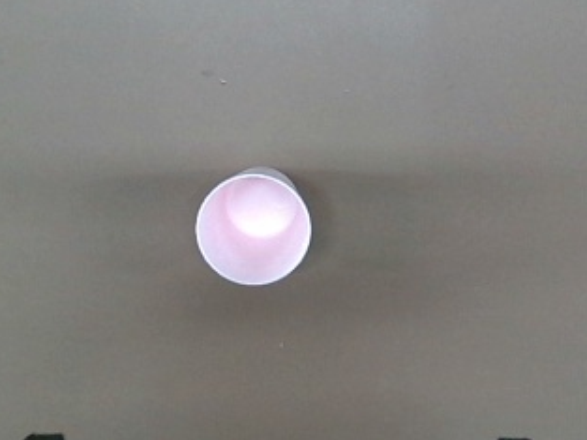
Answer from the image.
**Question:** Estimate how far the pink cup @ (254,229) lies from the spot at (512,362) in the physical scene. Use inches. Tell me briefly.
**Answer:** ~9.5 inches

**Question:** Find the depth of the pink cup @ (254,229). Use inches. Tell me briefly.
**Answer:** I'd say 22.4 inches.

**Question:** Determine whether the spot at (389,92) is positioned at a distance of less than 45 inches from the camera.
**Answer:** Yes.

**Question:** distance from the spot at (556,407) to the spot at (282,135)? Use inches. Tell me briefly.
**Answer:** 12.7 inches

**Question:** Quick one: depth of the spot at (402,221)? Use inches. Tell me briefly.
**Answer:** 22.5 inches.

**Question:** At what distance from the camera does the spot at (527,94) appear? Use inches. Tell me briefly.
**Answer:** Close to 21.4 inches.

**Question:** Q: distance between the spot at (402,221) and the spot at (389,92)? Use inches. Tell me briefly.
**Answer:** Best guess: 4.0 inches.

